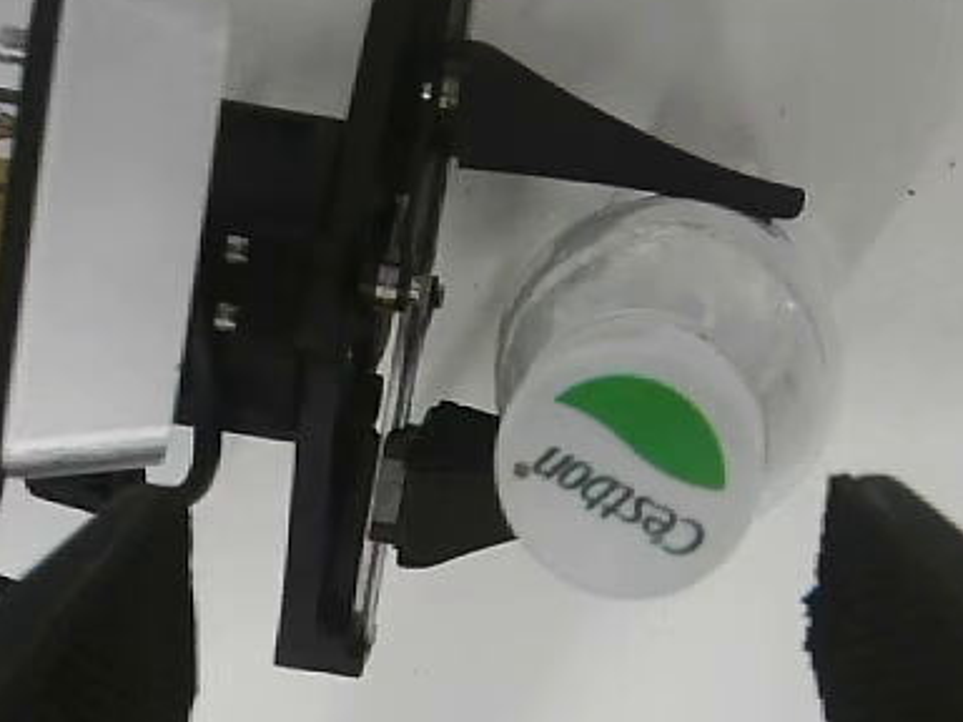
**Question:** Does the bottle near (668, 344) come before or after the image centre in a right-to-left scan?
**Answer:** before

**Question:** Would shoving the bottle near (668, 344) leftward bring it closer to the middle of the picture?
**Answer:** yes

